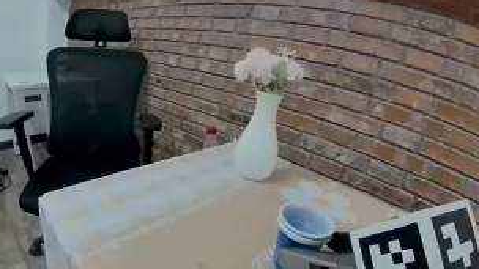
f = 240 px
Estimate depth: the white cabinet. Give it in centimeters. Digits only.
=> 122.3
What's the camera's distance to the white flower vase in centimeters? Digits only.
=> 53.3
